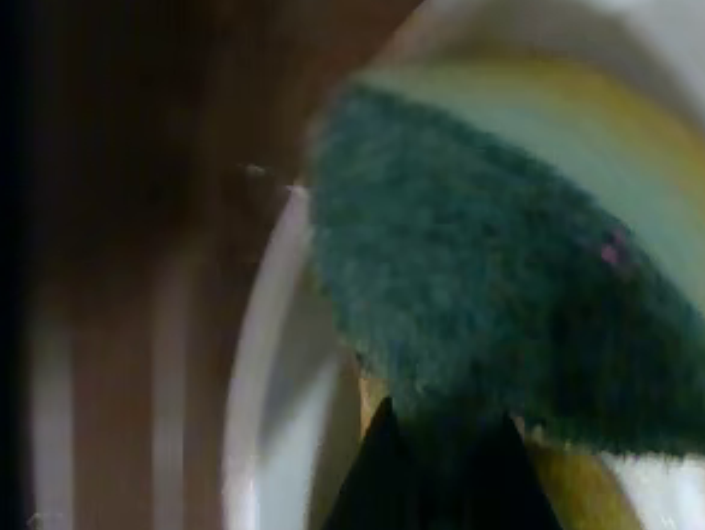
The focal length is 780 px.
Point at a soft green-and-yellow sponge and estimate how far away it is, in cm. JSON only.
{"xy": [544, 278], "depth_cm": 7.7}
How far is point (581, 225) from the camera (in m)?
0.076
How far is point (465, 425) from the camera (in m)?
0.078
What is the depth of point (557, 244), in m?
0.076
